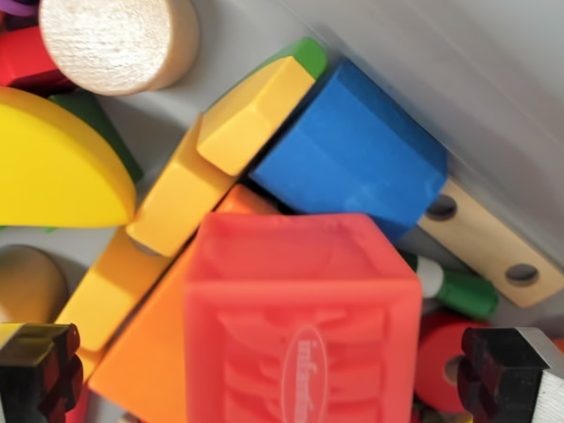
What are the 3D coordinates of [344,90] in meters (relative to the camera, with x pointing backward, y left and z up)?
(-0.153, -0.020, 0.039)

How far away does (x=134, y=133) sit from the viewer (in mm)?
204

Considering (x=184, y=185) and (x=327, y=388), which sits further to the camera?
(x=184, y=185)

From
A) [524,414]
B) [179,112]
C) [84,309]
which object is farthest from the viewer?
[179,112]

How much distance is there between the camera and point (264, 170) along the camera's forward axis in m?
0.159

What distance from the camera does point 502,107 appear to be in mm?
114

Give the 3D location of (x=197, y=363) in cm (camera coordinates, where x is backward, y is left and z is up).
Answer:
(-11.3, 2.0, -3.6)

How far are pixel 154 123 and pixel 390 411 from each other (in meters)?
0.145

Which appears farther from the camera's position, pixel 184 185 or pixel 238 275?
pixel 184 185

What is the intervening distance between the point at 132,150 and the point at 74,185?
0.058 meters

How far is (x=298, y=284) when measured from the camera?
10.8 centimetres

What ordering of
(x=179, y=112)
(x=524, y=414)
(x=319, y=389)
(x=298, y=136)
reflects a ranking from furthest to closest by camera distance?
(x=179, y=112) > (x=298, y=136) > (x=319, y=389) > (x=524, y=414)

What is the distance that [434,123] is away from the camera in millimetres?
164

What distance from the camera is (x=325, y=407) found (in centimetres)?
11.6

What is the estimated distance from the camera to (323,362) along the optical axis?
11.3cm

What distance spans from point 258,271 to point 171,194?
62 mm

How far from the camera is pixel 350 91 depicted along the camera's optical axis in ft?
0.505

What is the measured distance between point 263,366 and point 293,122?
82mm

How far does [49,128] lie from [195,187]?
46mm

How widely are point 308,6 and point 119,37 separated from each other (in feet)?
0.200

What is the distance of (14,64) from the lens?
162 mm

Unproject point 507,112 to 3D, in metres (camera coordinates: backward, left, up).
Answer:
(-0.114, -0.054, 0.024)

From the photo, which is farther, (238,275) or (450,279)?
(450,279)
